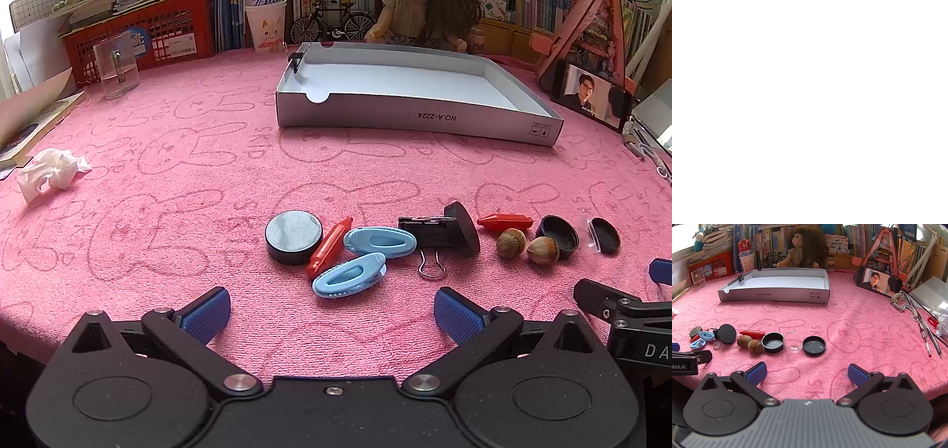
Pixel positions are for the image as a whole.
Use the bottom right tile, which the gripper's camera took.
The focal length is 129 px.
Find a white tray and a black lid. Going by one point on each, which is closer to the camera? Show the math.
White tray: at (775, 294), depth ≈ 28.1 cm
Black lid: at (814, 345), depth ≈ 18.7 cm
Depths: 18.7 < 28.1
Closer: black lid
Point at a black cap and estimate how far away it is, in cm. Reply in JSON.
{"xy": [773, 342], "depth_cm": 18.7}
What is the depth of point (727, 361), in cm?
15.9
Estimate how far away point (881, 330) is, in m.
0.224
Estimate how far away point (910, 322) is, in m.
0.254
